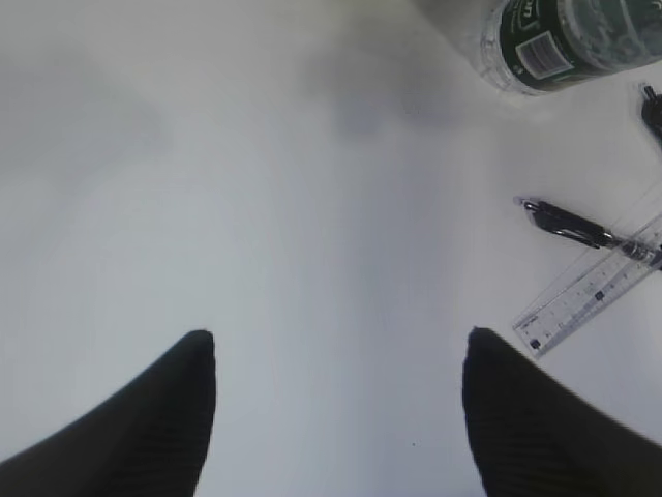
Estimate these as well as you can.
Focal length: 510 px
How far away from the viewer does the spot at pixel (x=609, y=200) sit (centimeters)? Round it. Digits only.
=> 33
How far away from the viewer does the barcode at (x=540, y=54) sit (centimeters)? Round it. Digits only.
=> 25
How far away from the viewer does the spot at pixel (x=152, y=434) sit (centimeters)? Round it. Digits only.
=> 8
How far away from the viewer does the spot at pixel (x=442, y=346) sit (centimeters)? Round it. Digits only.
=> 32
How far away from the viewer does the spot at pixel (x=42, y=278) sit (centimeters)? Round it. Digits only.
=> 28
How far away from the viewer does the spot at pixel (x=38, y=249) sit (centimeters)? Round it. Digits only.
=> 28
